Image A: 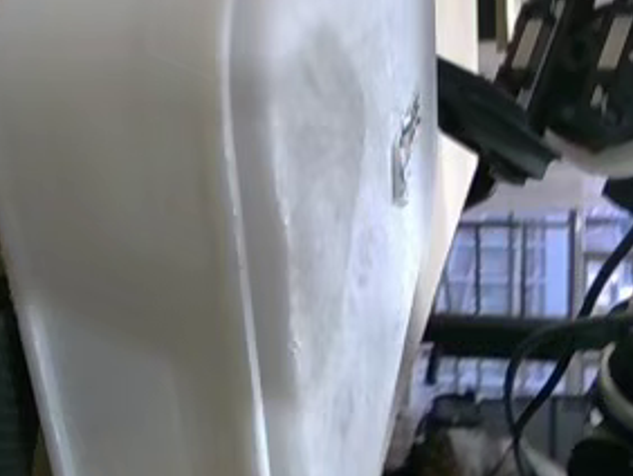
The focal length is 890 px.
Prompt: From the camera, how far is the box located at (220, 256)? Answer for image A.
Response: It's about 6.9 centimetres away.

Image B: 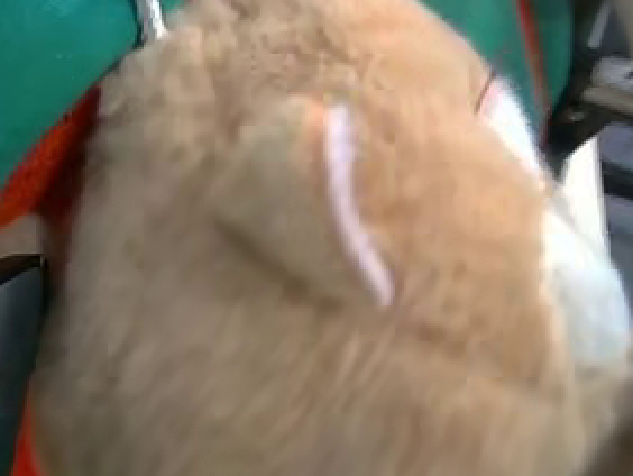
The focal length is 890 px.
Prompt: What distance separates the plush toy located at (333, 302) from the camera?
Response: About 8.0 centimetres.

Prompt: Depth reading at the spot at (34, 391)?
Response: Roughly 8.8 centimetres from the viewpoint.

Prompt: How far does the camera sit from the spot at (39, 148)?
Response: The camera is 9.0 centimetres from the spot at (39, 148).

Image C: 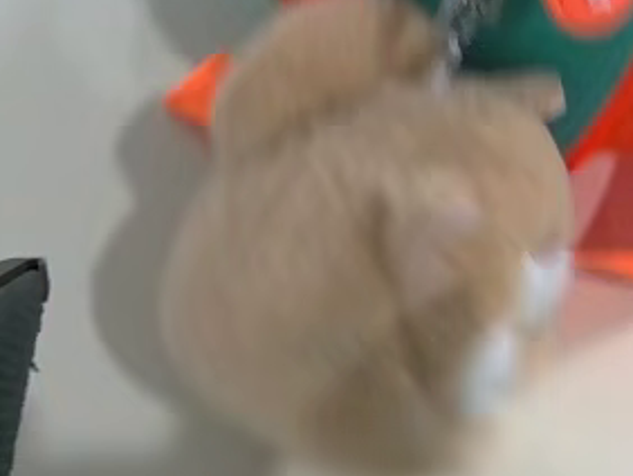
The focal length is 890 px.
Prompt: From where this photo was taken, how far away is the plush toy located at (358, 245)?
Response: I'd say 10.8 centimetres.

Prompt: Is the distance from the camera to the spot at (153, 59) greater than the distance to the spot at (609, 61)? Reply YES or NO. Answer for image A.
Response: NO.

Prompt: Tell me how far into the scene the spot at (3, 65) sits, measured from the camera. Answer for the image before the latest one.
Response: I'd estimate 8.7 centimetres.

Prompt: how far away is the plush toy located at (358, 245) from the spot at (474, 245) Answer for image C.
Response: 1.4 centimetres

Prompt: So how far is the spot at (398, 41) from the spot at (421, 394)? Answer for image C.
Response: approx 4.8 centimetres

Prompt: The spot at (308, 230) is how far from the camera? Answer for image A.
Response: 7.8 centimetres from the camera.

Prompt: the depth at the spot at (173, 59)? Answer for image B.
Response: It's about 8.9 centimetres away.

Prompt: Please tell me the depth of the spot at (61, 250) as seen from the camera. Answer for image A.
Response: It's about 7.0 centimetres away.

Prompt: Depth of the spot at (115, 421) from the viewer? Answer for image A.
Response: Roughly 7.6 centimetres.

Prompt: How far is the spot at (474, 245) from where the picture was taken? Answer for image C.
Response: The depth is 10.5 centimetres.

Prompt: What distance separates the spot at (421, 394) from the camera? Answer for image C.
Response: About 11.1 centimetres.

